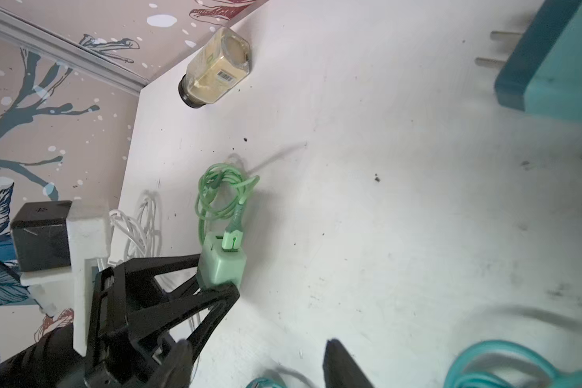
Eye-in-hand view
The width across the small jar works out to 2.2 inches.
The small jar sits 11.7 inches from the camera.
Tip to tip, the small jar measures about 4.3 inches.
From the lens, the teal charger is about 4.1 inches away.
